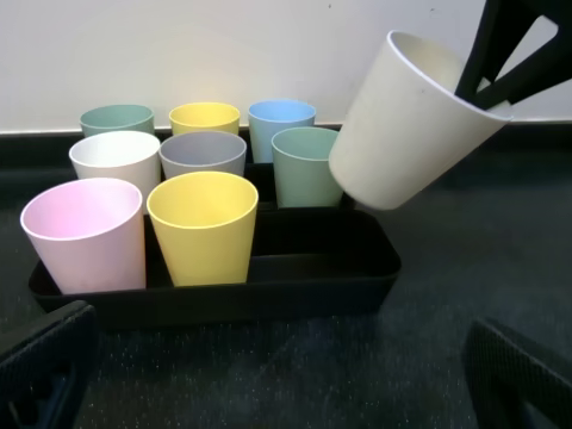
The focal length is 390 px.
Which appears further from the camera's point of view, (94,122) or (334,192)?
(94,122)

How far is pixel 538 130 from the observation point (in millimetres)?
543

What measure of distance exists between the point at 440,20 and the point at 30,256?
49.7cm

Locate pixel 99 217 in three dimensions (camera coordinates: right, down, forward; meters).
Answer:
(-0.138, 0.002, 0.276)

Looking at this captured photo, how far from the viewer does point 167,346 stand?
26.2 centimetres

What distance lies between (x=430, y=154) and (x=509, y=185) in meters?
0.346

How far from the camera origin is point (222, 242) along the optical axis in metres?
0.240

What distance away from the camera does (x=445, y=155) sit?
20.1 centimetres

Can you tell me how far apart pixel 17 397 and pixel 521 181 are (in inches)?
21.67

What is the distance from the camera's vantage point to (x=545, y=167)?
0.533 metres

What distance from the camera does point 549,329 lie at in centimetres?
29.4

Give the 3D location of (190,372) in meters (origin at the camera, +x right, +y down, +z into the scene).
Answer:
(-0.062, 0.102, 0.246)

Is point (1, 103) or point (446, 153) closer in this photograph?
point (446, 153)

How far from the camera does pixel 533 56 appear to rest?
18.0 cm

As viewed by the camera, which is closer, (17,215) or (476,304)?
(476,304)

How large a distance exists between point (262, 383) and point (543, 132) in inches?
20.58

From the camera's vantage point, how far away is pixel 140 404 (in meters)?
0.225

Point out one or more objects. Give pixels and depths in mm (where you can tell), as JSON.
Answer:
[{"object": "pink cup", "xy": [85, 232]}, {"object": "white cup", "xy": [406, 125], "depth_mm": 192}, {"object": "yellow cup", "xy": [201, 224]}, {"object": "green cup", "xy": [305, 165], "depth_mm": 314}]
